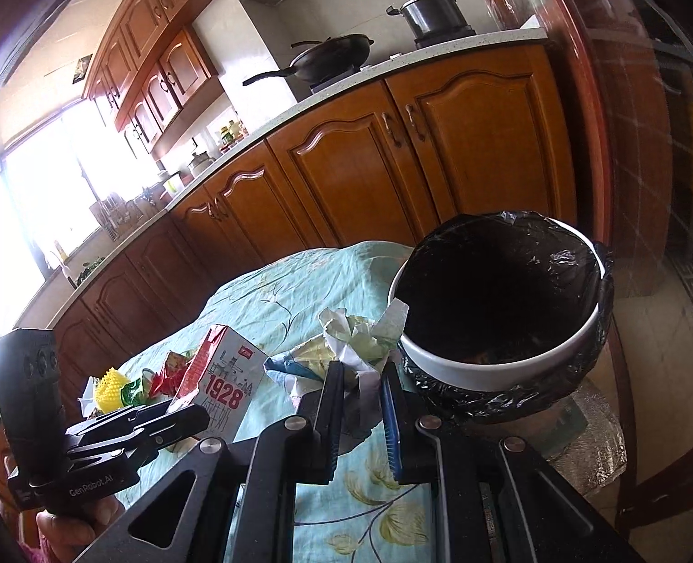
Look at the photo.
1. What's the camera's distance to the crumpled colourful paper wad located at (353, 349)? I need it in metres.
About 0.115 metres
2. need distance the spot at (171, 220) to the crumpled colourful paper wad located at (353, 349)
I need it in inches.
About 66.6 inches
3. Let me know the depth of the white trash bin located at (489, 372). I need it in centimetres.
About 15.2 centimetres
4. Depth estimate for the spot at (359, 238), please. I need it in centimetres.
About 101.5 centimetres
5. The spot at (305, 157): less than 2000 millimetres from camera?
Yes
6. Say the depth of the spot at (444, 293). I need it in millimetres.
About 302 millimetres
